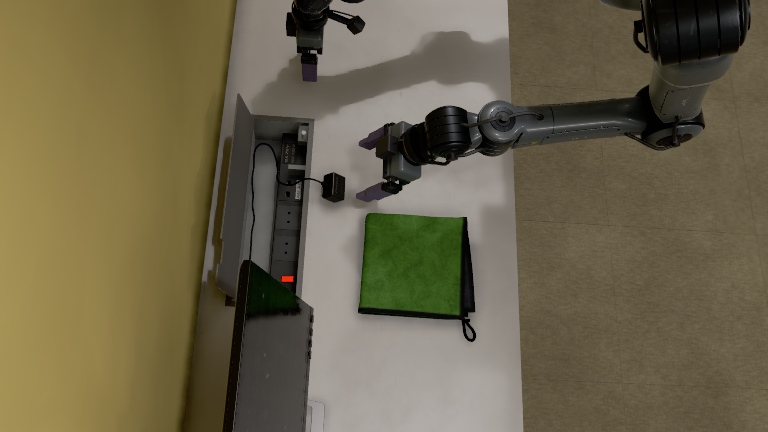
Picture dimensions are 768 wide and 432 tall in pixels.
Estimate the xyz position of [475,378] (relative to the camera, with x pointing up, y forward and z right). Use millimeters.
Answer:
(-299, 1257, 169)

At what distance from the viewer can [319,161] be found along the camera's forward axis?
137.5 centimetres

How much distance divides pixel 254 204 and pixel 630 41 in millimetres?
1670

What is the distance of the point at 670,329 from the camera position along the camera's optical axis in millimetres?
2109

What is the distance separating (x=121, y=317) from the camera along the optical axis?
80.8cm

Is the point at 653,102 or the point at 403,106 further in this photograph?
the point at 403,106

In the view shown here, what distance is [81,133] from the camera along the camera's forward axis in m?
0.646

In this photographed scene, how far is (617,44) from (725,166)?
56.8 cm

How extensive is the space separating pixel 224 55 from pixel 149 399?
0.739m

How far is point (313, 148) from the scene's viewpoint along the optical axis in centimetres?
138.4

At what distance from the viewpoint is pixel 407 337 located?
50.04 inches

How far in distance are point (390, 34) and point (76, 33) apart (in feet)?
3.118

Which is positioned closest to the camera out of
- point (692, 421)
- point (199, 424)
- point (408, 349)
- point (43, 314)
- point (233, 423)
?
point (43, 314)

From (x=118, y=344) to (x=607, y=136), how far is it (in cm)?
79.6

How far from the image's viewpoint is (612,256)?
2.174 m

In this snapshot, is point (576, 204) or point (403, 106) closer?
point (403, 106)

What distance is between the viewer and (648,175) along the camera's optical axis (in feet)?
7.496

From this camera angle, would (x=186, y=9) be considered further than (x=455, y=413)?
No

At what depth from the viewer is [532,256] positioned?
2.149 metres

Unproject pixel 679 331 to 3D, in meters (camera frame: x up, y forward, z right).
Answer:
(-0.357, 2.110, 0.914)

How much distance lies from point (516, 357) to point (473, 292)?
14.4 cm

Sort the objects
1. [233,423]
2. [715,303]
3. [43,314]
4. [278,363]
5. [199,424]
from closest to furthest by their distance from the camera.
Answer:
[43,314] → [233,423] → [278,363] → [199,424] → [715,303]

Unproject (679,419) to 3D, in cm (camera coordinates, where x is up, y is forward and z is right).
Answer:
(-60.2, 201.7, 87.4)
